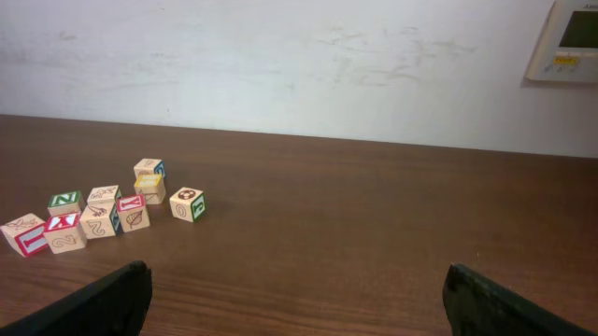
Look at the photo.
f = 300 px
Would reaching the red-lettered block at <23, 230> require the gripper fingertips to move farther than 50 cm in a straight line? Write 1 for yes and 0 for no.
0
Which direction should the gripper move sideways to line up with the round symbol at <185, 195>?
left
